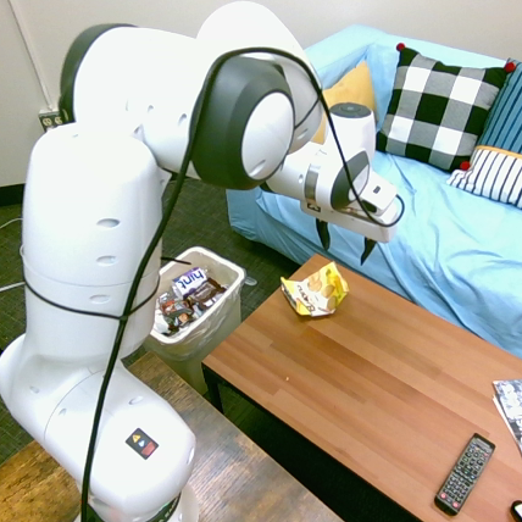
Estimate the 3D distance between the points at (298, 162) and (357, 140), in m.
0.102
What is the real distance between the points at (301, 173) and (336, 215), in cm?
20.7
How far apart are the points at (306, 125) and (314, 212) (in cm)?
43.8
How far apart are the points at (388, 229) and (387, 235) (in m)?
0.017
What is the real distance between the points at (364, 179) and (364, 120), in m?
0.093
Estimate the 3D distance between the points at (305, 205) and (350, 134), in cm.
24.3
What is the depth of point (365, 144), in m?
0.772
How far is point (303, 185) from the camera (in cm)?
75.4
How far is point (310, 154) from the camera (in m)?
0.748
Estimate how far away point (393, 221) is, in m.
0.879
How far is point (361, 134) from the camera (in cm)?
75.5
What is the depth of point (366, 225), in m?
0.904
